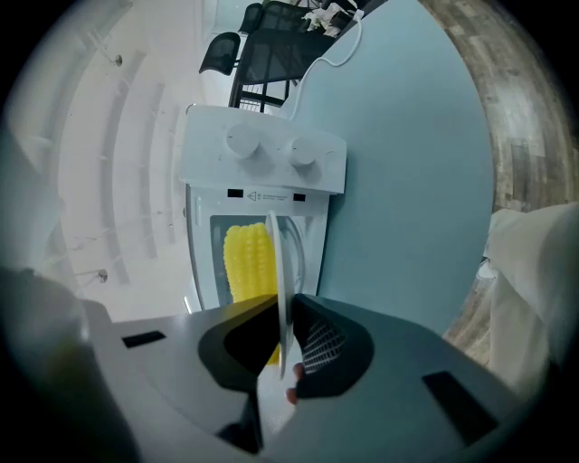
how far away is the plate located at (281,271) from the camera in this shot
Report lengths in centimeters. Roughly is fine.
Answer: about 10 centimeters
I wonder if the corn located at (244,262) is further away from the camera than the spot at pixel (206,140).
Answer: no
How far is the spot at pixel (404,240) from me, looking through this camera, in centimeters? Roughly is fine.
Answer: about 14 centimeters
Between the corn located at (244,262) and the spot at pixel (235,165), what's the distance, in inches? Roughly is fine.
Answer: about 5 inches
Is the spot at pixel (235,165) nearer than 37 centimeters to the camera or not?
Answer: yes
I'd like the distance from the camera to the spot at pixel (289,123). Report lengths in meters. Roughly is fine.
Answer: about 0.16 meters
